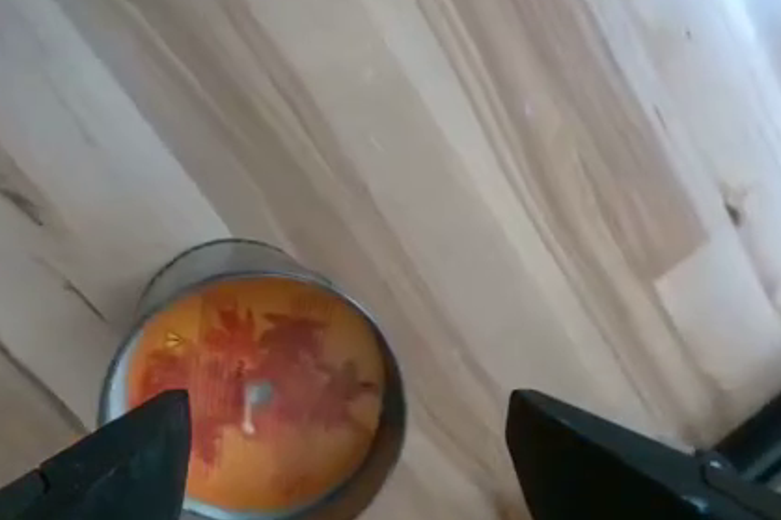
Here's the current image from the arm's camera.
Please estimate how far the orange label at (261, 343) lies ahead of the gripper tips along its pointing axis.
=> 5.0 cm
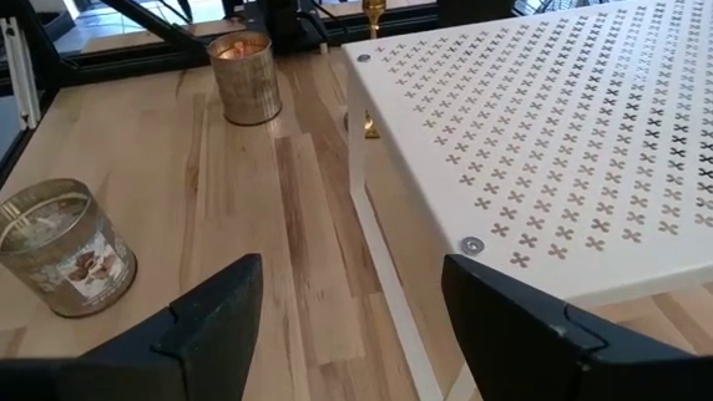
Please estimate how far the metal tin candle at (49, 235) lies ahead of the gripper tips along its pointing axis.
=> 17.8 cm
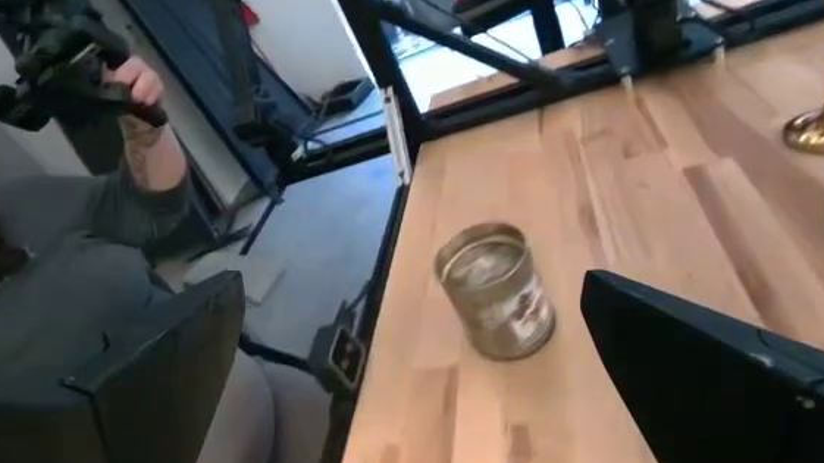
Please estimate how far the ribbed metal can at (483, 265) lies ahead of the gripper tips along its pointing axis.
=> 25.5 cm
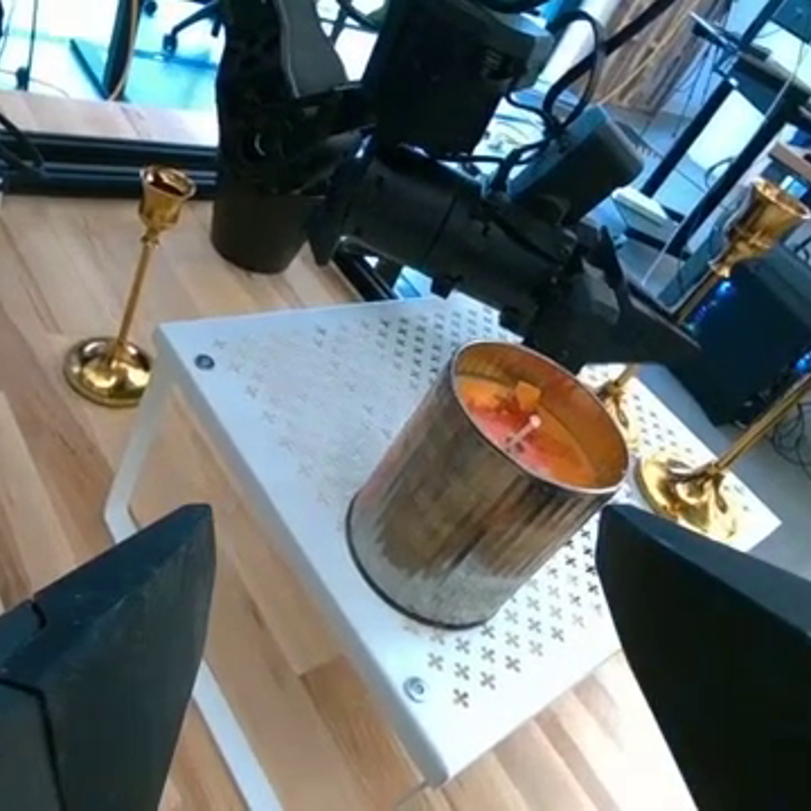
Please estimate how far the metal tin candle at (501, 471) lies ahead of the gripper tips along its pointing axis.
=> 12.0 cm
